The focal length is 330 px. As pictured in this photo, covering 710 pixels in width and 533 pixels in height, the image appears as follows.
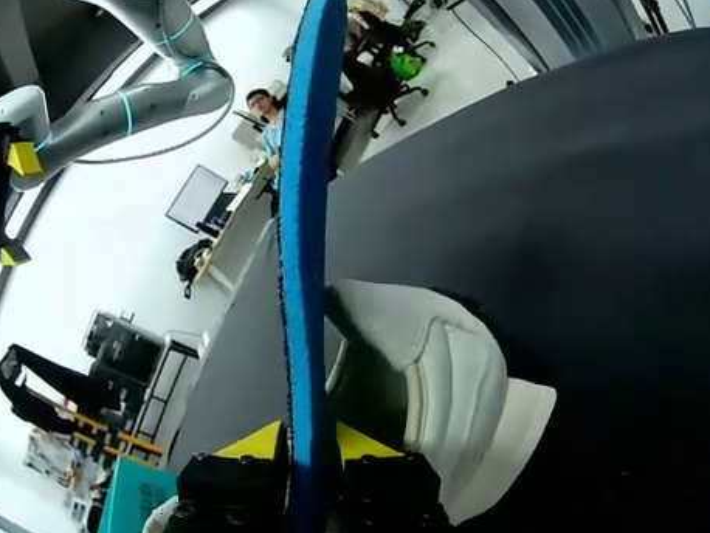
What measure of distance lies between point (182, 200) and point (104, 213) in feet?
2.549

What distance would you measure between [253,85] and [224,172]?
1.179m

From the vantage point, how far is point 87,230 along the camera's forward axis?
7.351 feet

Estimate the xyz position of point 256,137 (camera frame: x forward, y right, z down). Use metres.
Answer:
(3.129, -0.980, -1.375)

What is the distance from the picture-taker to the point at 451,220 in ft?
0.930

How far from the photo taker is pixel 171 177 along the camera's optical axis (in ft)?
8.898

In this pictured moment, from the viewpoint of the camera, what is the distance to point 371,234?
1.283 ft

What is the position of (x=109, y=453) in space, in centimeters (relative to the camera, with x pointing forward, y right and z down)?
(172.4, -190.9, 145.6)

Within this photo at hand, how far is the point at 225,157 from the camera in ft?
9.900

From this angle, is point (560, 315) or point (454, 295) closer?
point (560, 315)

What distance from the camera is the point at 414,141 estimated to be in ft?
1.406

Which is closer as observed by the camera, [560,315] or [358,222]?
[560,315]

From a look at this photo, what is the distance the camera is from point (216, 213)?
2775mm

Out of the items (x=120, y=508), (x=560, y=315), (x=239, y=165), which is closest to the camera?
(x=560, y=315)

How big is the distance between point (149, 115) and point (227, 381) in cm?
53.2

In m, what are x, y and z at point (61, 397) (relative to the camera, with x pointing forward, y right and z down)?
(1.815, -2.534, 1.094)

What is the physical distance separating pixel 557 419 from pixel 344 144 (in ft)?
12.644

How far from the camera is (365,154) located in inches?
117.30

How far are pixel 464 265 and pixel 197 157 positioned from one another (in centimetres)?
327.3

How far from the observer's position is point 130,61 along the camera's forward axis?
218.8cm

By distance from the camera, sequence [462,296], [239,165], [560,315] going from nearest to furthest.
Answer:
1. [560,315]
2. [462,296]
3. [239,165]

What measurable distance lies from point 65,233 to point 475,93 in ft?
11.605
